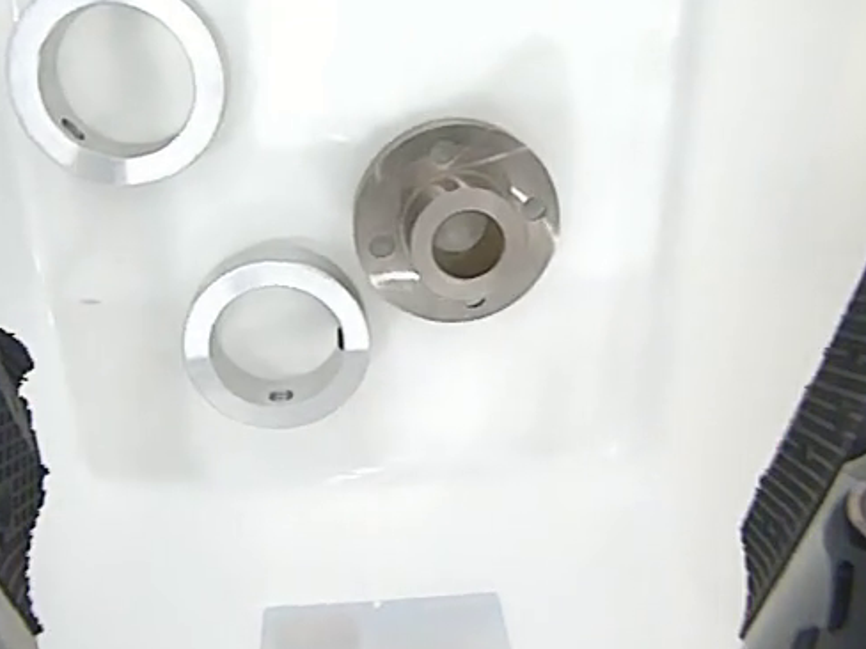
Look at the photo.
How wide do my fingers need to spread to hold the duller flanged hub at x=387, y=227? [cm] 5.5 cm
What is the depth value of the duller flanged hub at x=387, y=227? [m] 0.224 m
